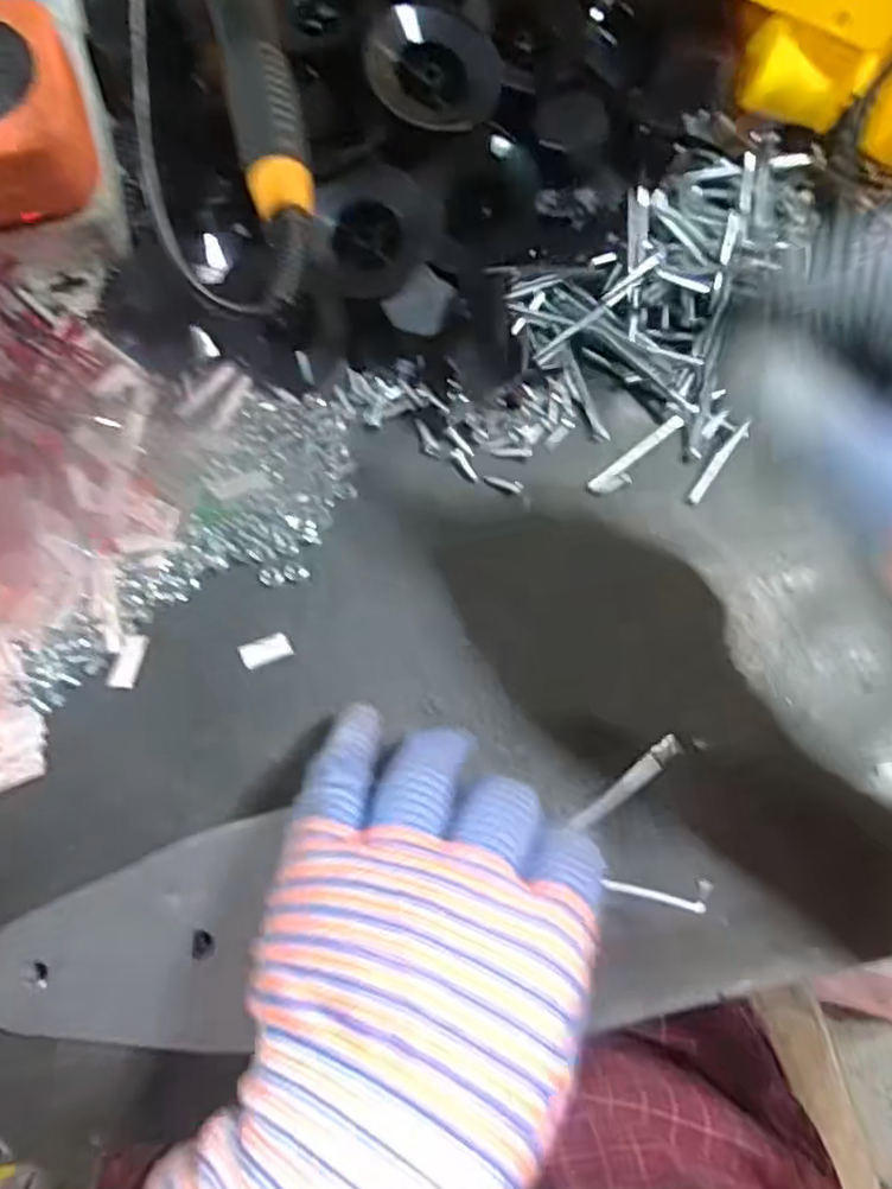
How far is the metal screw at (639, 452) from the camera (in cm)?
30.7
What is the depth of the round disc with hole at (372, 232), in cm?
28.6
